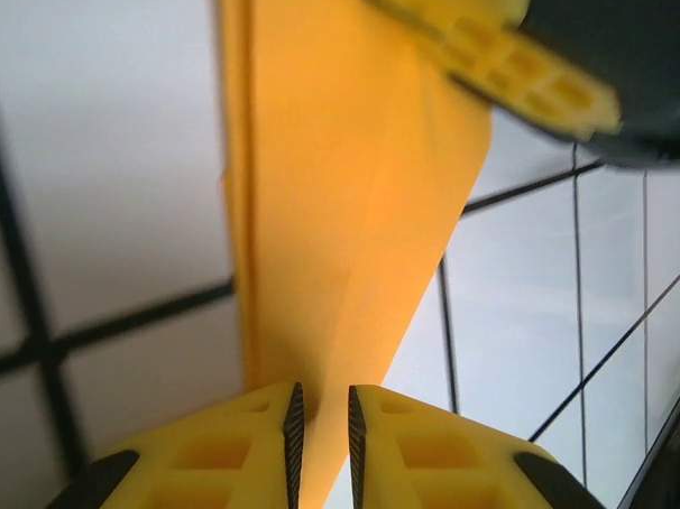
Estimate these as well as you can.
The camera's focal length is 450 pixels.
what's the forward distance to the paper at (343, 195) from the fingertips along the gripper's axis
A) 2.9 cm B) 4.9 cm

A

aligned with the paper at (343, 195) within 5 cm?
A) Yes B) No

A

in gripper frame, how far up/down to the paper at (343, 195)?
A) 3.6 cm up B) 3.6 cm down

A

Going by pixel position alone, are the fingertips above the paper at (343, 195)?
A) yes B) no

B

